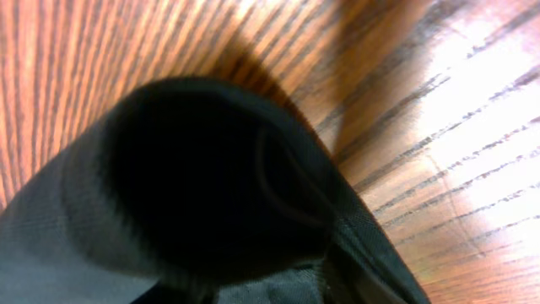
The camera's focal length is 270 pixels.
In camera coordinates, the spot at 508,156 has a depth of 0.065 meters.
The distance from the camera to the spot at 105,88 is 0.075 meters.
The estimated depth of the spot at 131,31 from the camera is 0.062 meters.
When the spot at 291,32 and the spot at 366,263 are compared by distance to the camera, the closer is the spot at 291,32.
The z-distance from the camera to the spot at 64,111 is 0.084 meters.
